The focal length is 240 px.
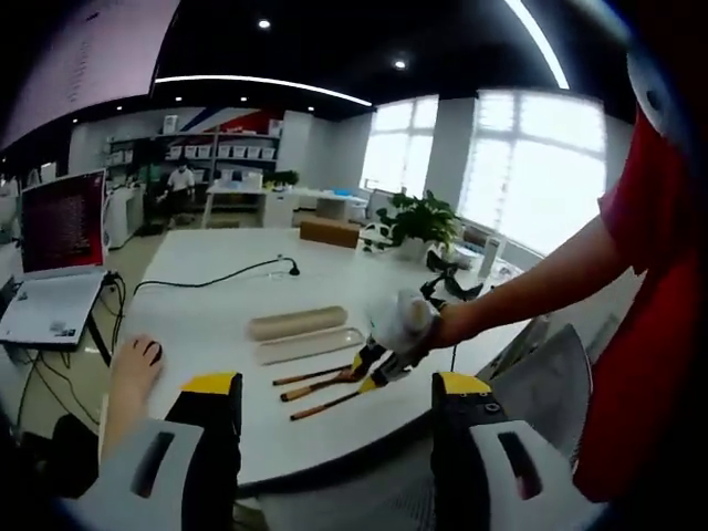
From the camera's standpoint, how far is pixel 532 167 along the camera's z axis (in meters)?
1.809

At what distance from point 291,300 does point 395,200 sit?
81.0cm

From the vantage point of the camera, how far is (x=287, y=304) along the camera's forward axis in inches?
24.15

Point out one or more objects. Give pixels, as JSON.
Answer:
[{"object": "red sleeve", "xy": [647, 210]}]

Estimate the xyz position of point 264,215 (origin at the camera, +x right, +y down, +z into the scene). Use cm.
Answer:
(-115.6, -75.2, 309.5)

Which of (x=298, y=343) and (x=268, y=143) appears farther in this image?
(x=268, y=143)

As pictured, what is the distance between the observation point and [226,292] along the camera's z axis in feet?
1.976

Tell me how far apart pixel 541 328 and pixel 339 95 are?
16.335ft

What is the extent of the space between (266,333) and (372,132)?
5.020 metres

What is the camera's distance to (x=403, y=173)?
3743 mm

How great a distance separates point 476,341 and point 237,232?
115.6 centimetres

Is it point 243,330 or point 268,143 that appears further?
point 268,143

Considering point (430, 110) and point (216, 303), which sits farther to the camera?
point (430, 110)

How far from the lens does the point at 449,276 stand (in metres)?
0.913

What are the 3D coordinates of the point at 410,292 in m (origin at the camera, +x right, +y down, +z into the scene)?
(0.068, 0.026, 0.245)

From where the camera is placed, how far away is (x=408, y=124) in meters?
3.494

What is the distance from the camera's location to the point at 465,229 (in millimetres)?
2012

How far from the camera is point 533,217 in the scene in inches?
74.81
